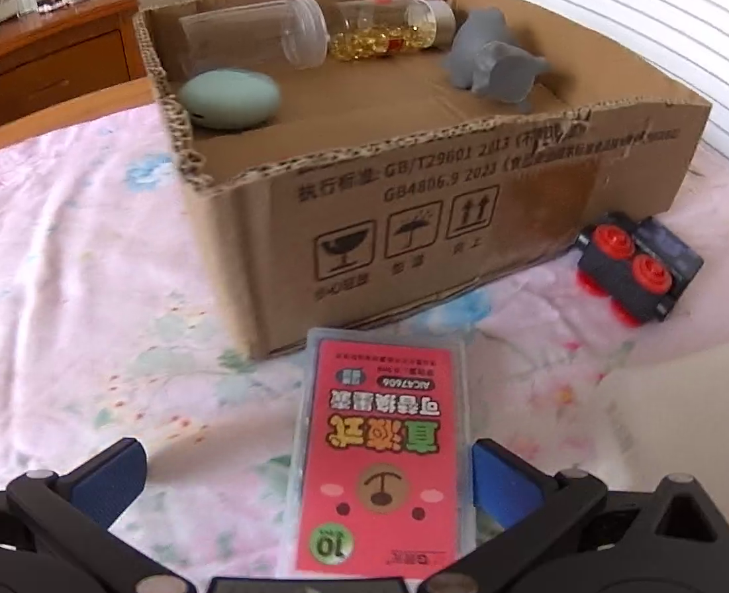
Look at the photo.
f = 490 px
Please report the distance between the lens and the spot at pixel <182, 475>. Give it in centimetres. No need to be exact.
14
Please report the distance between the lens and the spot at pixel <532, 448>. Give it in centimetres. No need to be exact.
16
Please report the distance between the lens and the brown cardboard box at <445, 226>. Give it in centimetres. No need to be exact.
16
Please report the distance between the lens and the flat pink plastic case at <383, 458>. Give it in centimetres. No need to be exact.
14
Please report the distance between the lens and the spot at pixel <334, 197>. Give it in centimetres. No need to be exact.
13
